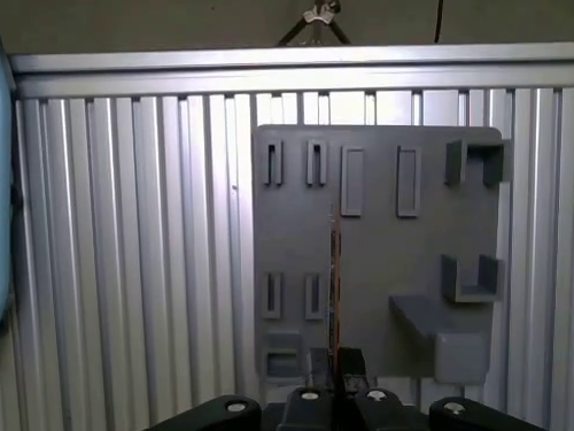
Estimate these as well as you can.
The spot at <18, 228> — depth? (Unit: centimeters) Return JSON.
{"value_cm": 39.7}
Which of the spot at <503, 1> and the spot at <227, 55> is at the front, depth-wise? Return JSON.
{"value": "spot at <227, 55>"}
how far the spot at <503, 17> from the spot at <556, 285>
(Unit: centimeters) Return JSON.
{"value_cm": 95.3}
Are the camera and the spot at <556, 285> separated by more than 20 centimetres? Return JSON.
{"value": true}
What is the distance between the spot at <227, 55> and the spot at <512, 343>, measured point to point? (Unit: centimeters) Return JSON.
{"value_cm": 35.0}
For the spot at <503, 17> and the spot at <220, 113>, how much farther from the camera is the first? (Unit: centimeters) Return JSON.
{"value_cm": 72.4}
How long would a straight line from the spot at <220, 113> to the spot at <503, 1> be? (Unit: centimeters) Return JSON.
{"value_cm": 102.6}
